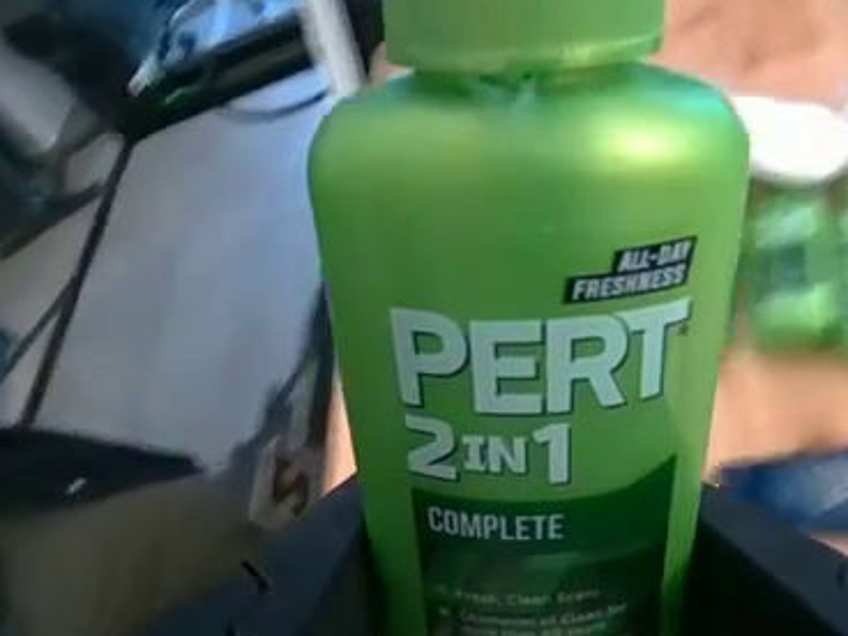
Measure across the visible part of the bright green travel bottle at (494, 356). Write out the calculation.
True size: about 3.6 cm
Edges: (339, 356), (717, 356)
Apparent size = 717 - 339 = 378 px
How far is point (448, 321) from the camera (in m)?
0.064
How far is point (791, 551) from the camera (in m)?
0.075
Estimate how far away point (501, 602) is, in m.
0.076
